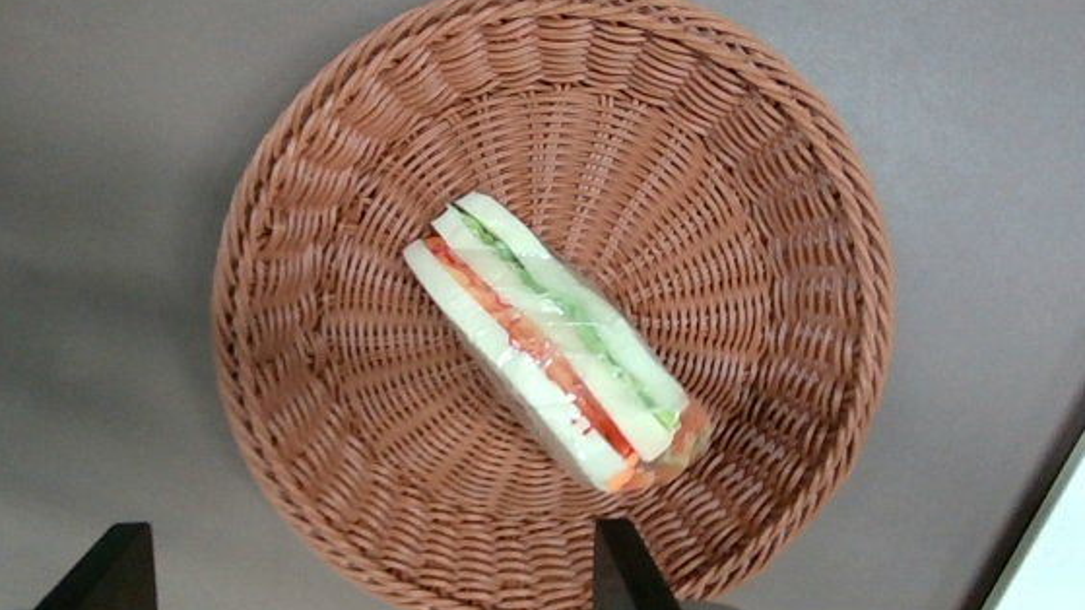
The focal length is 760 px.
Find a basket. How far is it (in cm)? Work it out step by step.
Location: (660, 146)
Edges: (226, 406), (877, 205)
Size in the image = √((877 − 226)² + (406 − 205)²) = 681 px
Physical size ≈ 28.8 cm
Depth = focal length × physical size / size in the image = 760 × 28.8 / 681 = 32.1 cm
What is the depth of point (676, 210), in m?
0.35
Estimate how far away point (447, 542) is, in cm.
37.0
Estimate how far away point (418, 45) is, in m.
0.29
